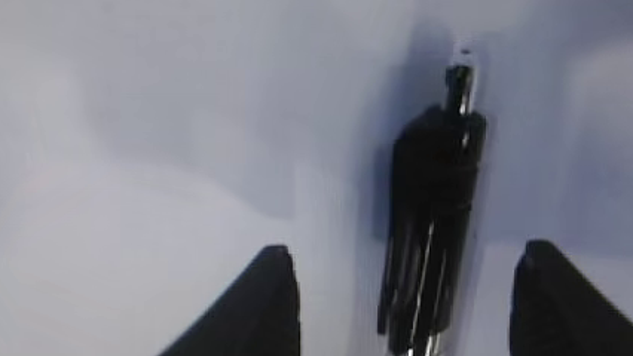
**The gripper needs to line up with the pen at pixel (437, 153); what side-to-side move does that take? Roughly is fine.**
7 mm to the right

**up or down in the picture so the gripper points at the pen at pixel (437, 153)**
up

